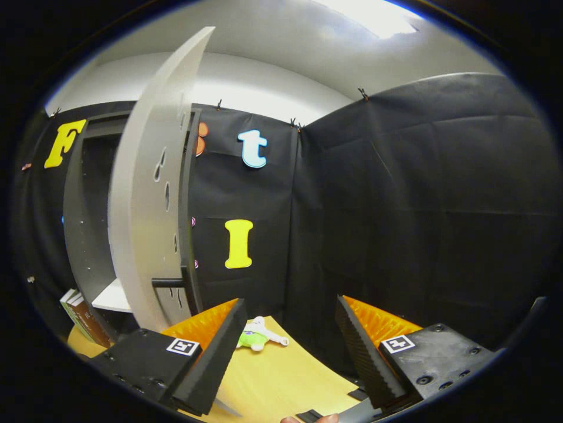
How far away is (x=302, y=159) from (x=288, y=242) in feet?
2.25

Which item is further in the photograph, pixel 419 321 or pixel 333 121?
pixel 333 121

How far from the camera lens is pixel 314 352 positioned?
3.366 ft

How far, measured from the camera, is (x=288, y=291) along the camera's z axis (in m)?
1.32

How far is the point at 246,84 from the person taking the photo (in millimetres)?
1115

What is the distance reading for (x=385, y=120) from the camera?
67.7 centimetres

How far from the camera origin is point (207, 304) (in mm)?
1010

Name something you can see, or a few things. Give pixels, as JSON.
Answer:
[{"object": "book", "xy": [81, 319]}, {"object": "yellow table", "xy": [275, 376]}, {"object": "white shelf", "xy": [112, 297]}, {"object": "dark cabinet", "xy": [81, 224]}, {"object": "dark bar handle", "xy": [169, 284]}]

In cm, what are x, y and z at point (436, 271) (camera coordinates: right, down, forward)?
(53.6, 23.4, 47.4)

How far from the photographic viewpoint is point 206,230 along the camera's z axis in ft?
3.40

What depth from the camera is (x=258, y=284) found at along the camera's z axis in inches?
47.68

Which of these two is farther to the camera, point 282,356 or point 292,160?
point 292,160

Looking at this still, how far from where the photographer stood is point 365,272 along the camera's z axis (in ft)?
2.52

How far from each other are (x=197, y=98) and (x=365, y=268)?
1.46m

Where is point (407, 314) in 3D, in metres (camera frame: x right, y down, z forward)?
(0.491, 0.457, 0.527)

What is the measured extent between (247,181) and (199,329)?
3.683ft

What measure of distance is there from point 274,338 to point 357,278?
0.49 metres

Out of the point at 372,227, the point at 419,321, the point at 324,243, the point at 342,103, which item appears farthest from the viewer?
the point at 342,103
